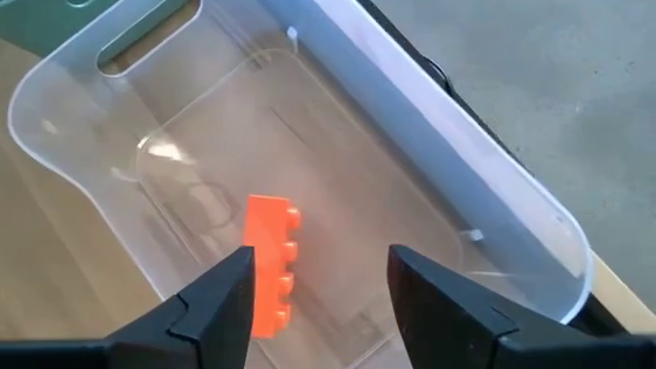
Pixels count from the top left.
Is the gap between the fingertips and the orange block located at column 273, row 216 smaller than 3cm? Reply YES or NO. Answer: NO.
